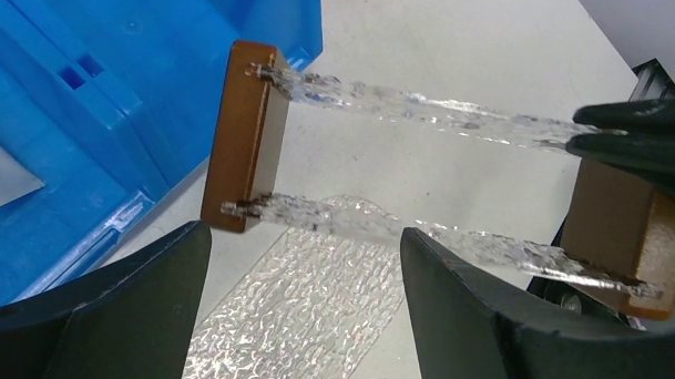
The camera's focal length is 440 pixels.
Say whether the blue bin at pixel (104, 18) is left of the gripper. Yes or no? yes
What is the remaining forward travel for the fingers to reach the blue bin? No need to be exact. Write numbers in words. twenty-one centimetres
